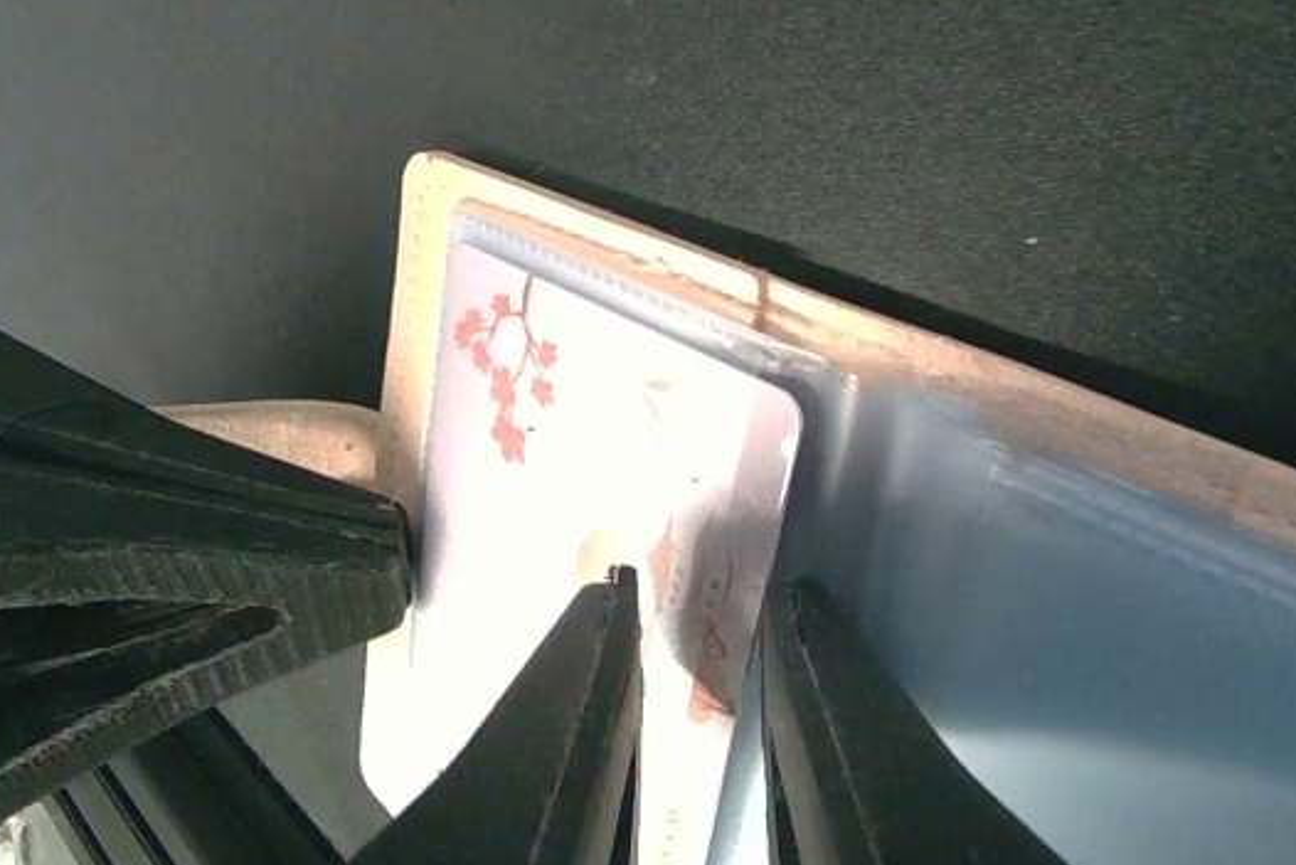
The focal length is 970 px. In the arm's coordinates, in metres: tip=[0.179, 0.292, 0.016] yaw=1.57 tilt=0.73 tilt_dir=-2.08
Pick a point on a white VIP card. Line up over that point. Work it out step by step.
White VIP card: pixel (587, 447)
Going straight down, the gripper lands at: (732, 613)
Gap right in the picture ≈ -0.021 m
Gap up in the picture ≈ 0.014 m
Picture right, in the arm's axes = (cos(yaw), sin(yaw)) = (cos(1.57), sin(1.57)) = (0.001, 1.000)
Picture up, in the arm's axes = (-sin(yaw), cos(yaw)) = (-1.000, 0.001)
Move = gap right · picture right + gap up · picture up = -0.021 · (0.001, 1.000) + 0.014 · (-1.000, 0.001) = (-0.014, -0.021) m
Target = tip + move = (0.179, 0.292) + (-0.014, -0.021) = (0.165, 0.271) m
Length of the move = √((-0.014)² + (-0.021)²) = 0.025 m
Lined up already (within 0.02 m)? 0.025 ≥ 0.02, so no
